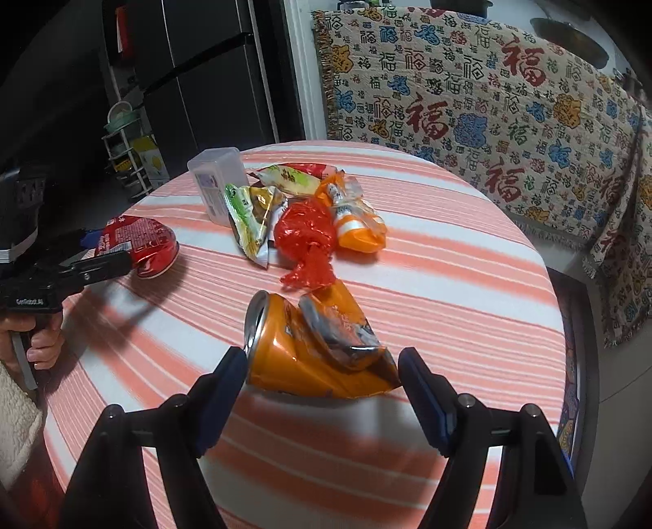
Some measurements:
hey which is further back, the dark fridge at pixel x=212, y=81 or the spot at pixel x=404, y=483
The dark fridge at pixel x=212, y=81 is the farther one.
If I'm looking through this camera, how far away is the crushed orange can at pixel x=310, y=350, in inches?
About 4.2 inches from the camera.
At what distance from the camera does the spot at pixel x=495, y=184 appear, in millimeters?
Somewhere near 539 millimeters.
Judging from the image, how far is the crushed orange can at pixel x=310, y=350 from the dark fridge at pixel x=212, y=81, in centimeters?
I'd say 97.9 centimeters.
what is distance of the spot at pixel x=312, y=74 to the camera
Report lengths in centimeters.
The camera is 52.7 centimeters from the spot at pixel x=312, y=74.
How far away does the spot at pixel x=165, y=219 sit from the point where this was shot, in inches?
12.4 inches.
